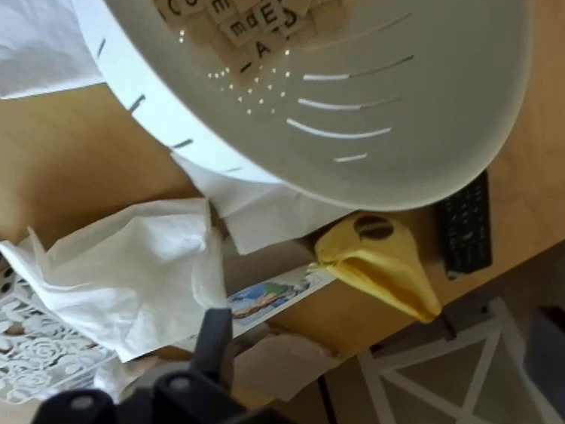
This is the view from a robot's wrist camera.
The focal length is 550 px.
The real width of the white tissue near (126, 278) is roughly 7 in.
